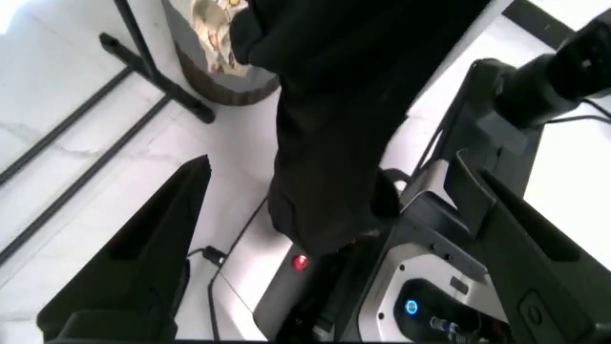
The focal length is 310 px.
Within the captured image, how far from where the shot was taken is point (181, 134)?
892 mm

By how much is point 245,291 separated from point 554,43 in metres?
1.586

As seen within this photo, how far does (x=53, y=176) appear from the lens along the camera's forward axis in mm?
789

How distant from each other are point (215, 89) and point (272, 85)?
0.174 meters

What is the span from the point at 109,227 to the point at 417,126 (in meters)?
0.959

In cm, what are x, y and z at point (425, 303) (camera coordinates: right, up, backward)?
(14.8, -15.8, -37.3)

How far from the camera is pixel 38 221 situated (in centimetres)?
74.4

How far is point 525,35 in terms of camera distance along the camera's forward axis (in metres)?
1.337

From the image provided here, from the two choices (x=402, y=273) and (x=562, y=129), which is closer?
(x=402, y=273)

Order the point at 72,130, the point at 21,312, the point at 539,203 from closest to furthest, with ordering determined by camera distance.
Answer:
1. the point at 21,312
2. the point at 72,130
3. the point at 539,203

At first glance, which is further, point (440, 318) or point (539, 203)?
point (539, 203)

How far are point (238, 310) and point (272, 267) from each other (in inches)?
3.67

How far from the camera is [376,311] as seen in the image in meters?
0.353

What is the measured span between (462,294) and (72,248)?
837mm

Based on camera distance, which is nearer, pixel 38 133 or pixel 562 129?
pixel 38 133

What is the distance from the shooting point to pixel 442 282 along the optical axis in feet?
1.234

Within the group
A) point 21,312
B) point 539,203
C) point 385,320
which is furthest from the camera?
point 539,203

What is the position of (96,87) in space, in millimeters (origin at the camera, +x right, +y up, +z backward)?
(-590, 244, -888)

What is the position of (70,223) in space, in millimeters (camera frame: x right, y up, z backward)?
(-572, -125, -761)

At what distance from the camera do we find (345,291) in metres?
0.432

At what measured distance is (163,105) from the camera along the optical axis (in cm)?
90.2

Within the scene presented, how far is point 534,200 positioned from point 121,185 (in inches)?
51.91

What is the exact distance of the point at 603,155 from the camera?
3.913 ft
